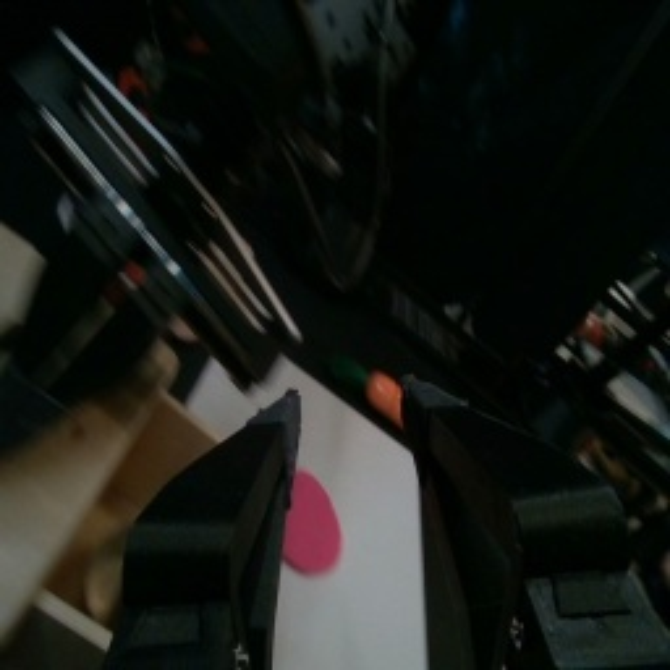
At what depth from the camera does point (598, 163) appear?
0.556 metres

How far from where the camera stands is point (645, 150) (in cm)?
53.7

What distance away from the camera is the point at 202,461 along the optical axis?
95mm

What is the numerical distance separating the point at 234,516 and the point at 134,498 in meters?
0.215

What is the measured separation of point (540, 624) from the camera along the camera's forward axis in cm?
6.6

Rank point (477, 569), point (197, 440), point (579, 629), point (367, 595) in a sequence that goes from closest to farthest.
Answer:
point (579, 629)
point (477, 569)
point (197, 440)
point (367, 595)

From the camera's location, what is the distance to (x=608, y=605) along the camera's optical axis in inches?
2.63

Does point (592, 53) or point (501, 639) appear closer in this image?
point (501, 639)

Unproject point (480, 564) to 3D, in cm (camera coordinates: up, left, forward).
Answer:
(-4.4, -3.8, 10.5)

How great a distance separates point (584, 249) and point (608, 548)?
24.28 inches

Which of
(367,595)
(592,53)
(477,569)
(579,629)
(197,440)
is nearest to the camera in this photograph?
(579,629)

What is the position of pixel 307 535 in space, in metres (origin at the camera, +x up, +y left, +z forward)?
(-0.132, 0.024, 0.359)

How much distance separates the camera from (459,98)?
0.586 meters

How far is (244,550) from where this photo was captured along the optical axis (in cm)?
7.9

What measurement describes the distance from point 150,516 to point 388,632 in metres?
0.347

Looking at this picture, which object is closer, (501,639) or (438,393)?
(501,639)

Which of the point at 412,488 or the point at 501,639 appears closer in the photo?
the point at 501,639

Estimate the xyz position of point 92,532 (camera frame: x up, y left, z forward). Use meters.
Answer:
(-0.088, 0.143, 0.239)

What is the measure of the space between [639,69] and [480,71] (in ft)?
0.636

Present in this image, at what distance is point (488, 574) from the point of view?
103mm

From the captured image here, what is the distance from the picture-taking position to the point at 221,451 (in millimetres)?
99

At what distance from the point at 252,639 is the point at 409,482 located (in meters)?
0.414

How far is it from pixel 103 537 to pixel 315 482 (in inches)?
7.73
